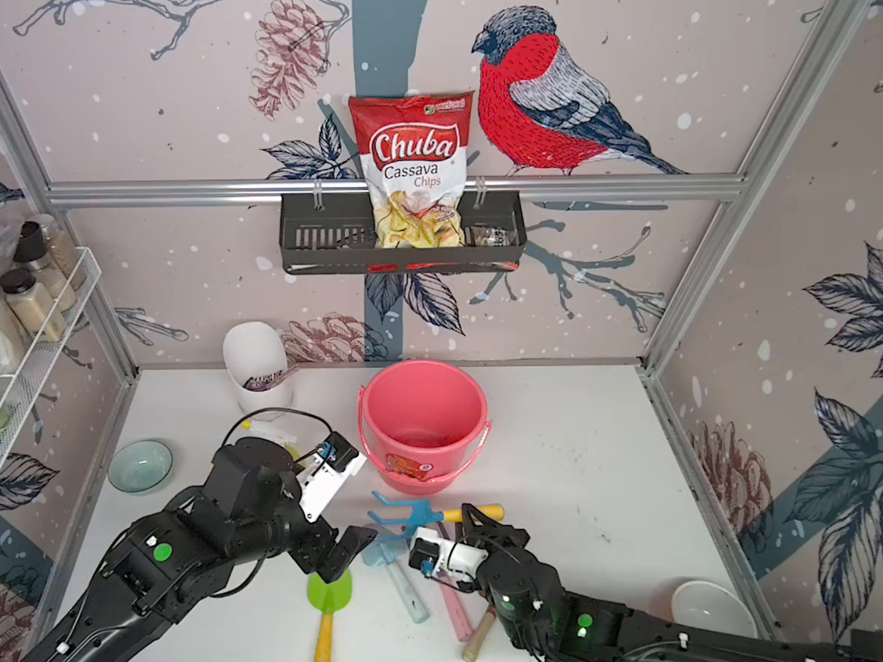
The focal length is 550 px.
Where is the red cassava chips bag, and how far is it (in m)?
(415, 169), 0.835 m
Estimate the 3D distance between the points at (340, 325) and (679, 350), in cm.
74.4
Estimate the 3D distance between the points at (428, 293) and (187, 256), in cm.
49.7
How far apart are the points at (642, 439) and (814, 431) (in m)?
0.297
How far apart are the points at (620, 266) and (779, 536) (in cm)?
57.2
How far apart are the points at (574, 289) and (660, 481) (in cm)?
43.0
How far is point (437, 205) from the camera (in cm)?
87.6
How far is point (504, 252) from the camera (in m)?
0.906
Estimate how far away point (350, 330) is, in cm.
122.6
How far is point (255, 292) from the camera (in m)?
1.155
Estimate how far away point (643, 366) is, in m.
1.266
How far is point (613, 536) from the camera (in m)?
0.966
